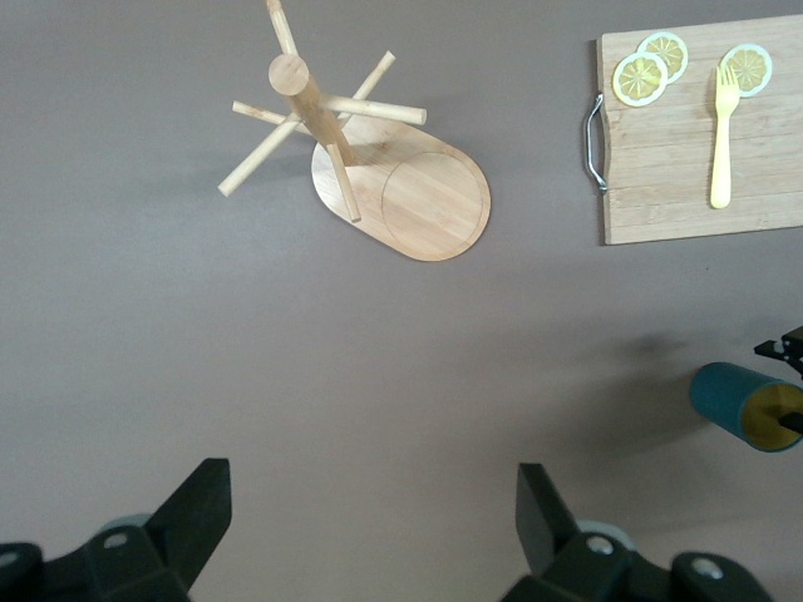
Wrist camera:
Question: Does the wooden rod @ (333,149) sit on the left-hand side of the gripper in this picture?
Answer: yes

Question: How far above or below the gripper's pointing line does the wooden rod @ (333,149) sit in the in-hand camera?
Answer: 17.9 centimeters up

Question: Quick one: depth of the wooden rod @ (333,149)?
Answer: 43.9 centimeters

